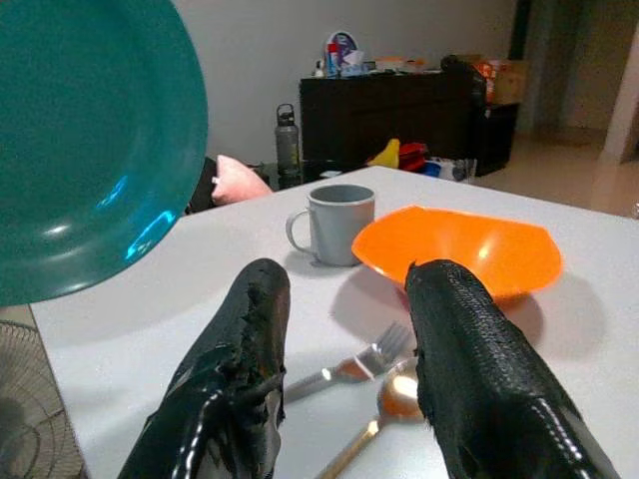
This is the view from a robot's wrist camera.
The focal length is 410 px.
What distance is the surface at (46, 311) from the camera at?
The depth is 40.4 cm.
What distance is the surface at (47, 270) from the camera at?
The depth is 23.2 cm.
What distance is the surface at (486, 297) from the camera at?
The depth is 7.5 cm.
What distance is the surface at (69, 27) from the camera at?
The depth is 21.5 cm.
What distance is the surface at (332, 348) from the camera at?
The depth is 33.9 cm.
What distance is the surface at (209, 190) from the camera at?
The depth is 92.8 cm.
